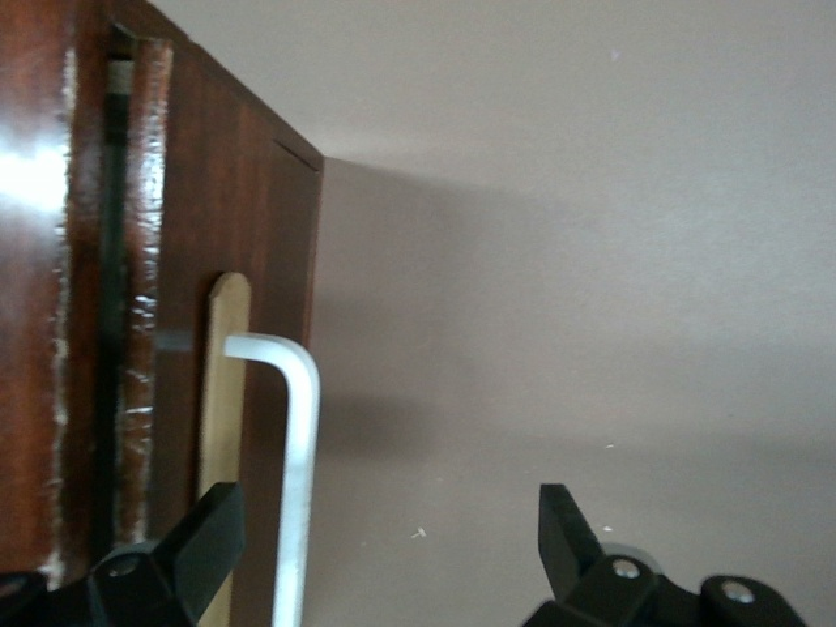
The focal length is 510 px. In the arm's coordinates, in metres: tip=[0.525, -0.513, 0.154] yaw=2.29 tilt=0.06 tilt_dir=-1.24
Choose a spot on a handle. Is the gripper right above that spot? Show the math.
Handle: at (298, 485)
Going straight down, the gripper lands at: (419, 400)
Error right in the picture ≈ -0.032 m
Error up in the picture ≈ 0.006 m (measured parallel to the ground, though from here the point appears below the landing spot)
Picture right, in the arm's axes = (cos(yaw), sin(yaw)) = (cos(2.29), sin(2.29)) = (-0.659, 0.752)
Picture up, in the arm's axes = (-sin(yaw), cos(yaw)) = (-0.752, -0.659)
Move = error right × picture right + error up × picture up = -0.032 × (-0.659, 0.752) + 0.006 × (-0.752, -0.659) = (0.017, -0.028) m
Target = tip + move = (0.525, -0.513) + (0.017, -0.028) = (0.542, -0.541) m
Length of the move = √(0.017² + (-0.028)²) = 0.033 m
Lined up (within 0.02 m)? 0.033 ≥ 0.02, so no
